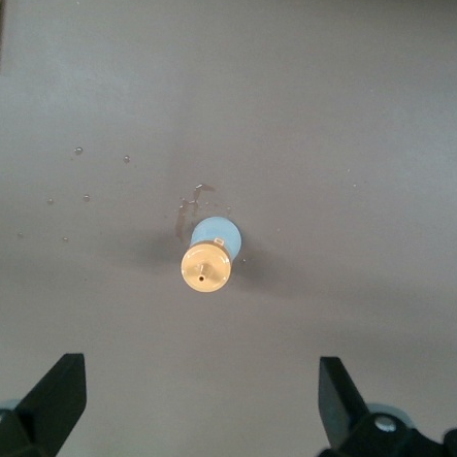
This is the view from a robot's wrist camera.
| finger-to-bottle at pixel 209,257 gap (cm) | 25.8 |
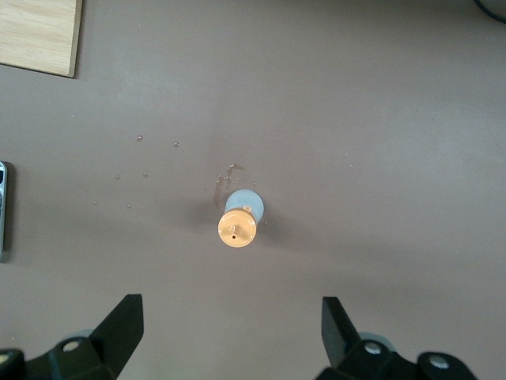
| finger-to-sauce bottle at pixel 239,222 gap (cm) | 25.7 |
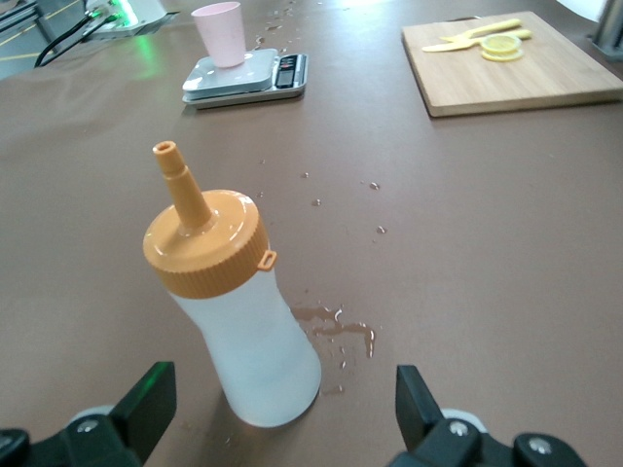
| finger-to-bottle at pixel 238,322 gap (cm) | 3.5 |
